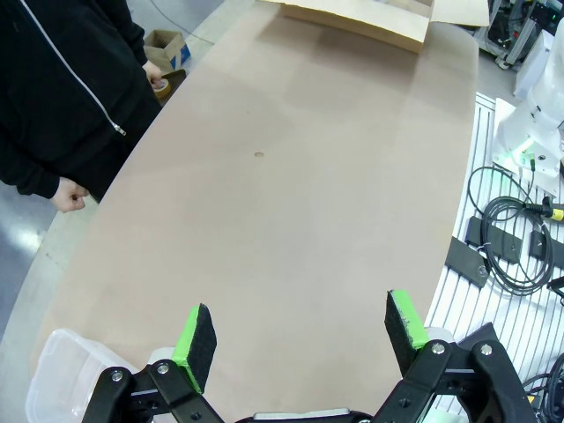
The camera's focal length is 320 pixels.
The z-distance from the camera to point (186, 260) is 490 millimetres.
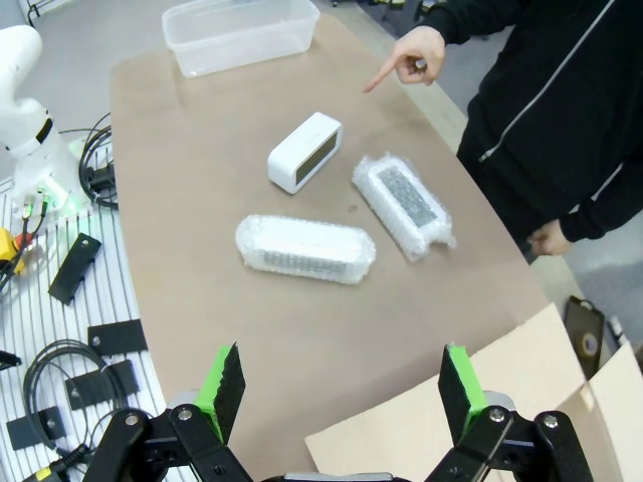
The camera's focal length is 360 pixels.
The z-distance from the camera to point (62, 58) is 2055 millimetres.
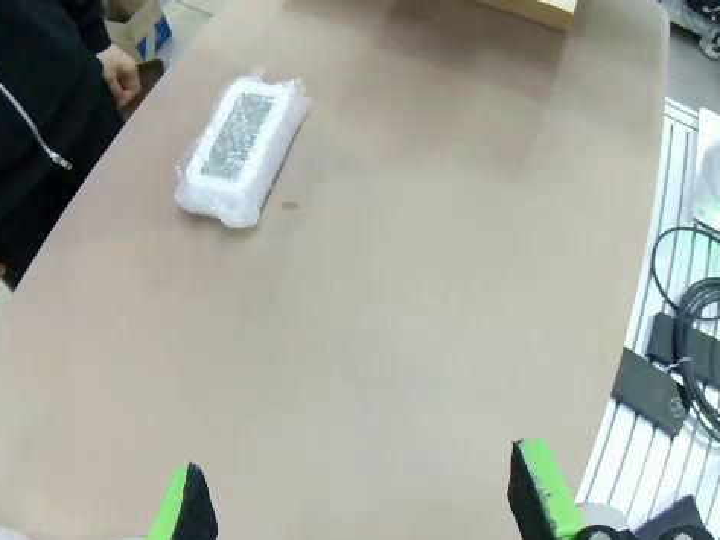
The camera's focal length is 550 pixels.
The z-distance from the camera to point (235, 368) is 482 millimetres.
